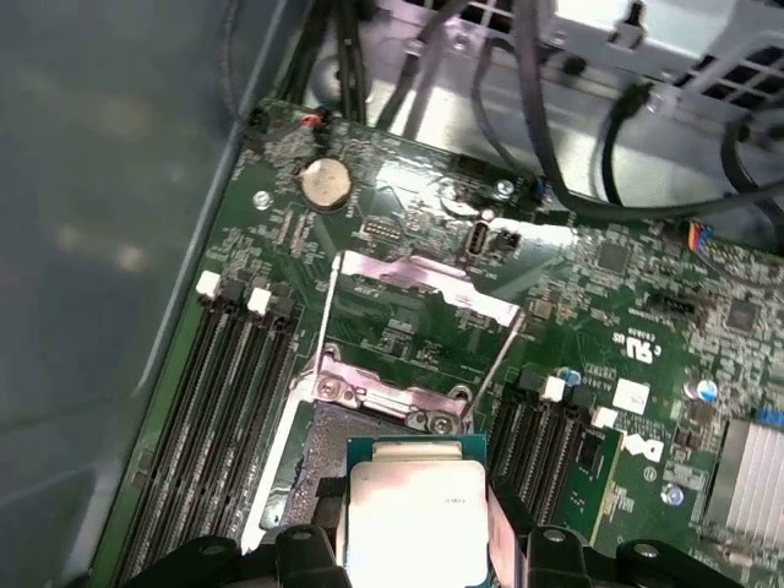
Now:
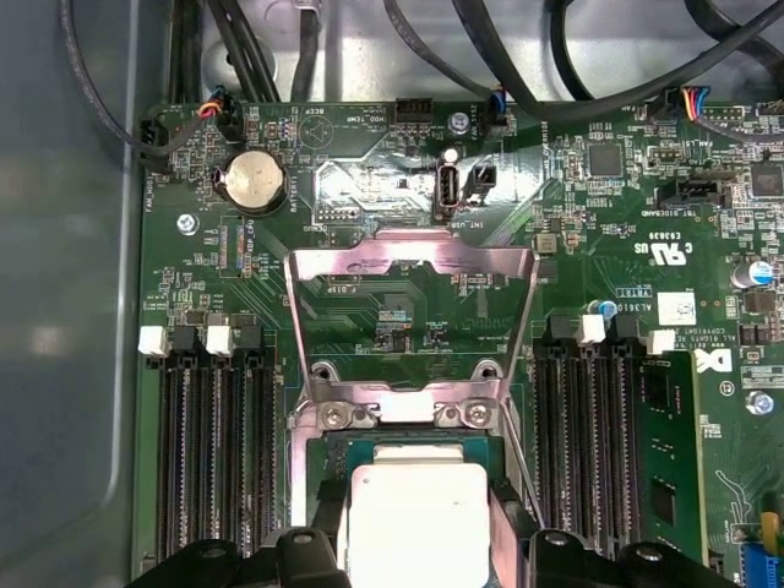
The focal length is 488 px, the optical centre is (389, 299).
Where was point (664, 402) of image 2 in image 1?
[590, 466]
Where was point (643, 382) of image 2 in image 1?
[581, 445]
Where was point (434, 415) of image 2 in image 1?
[406, 415]
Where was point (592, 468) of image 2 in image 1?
hidden
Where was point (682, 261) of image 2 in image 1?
[649, 360]
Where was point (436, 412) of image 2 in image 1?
[409, 413]
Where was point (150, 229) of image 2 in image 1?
[231, 194]
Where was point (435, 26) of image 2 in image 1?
[513, 100]
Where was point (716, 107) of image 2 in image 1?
[719, 243]
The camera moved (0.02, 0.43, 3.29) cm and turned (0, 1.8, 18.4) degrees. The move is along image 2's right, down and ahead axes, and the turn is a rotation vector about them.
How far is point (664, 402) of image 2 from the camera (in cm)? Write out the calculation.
In image 1: (590, 466)
Lens distortion: small
Without the rotation = (590, 466) rotated by (0, -1.8, -18.4) degrees = (614, 395)
Parallax in x = 614 − 664 = -50 px
Pixels from centre = 614 − 389 = 225 px
Depth = (focal length × move right − pixels from centre × move ahead) / parallax = (488 × 0.02 − 225 × 3.29) / (-50) = (9.76 − 740.25) / (-50) = -730.49 / (-50) = 14.6 cm
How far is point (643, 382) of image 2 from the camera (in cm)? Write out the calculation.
In image 1: (581, 445)
Lens distortion: small
Without the rotation = (581, 445) rotated by (0, -1.8, -18.4) degrees = (599, 378)
Parallax in x = 599 − 643 = -44 px
Pixels from centre = 599 − 389 = 210 px
Depth = (focal length × move right − pixels from centre × move ahead) / parallax = (488 × 0.02 − 210 × 3.29) / (-44) = (9.76 − 690.9) / (-44) = -681.14 / (-44) = 15.5 cm
